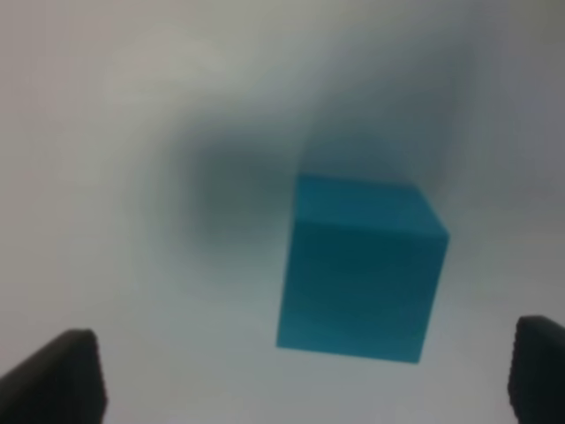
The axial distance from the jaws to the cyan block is 1.1 inches.
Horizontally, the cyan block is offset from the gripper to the right.
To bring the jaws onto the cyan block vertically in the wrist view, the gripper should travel 0.5 inches up.
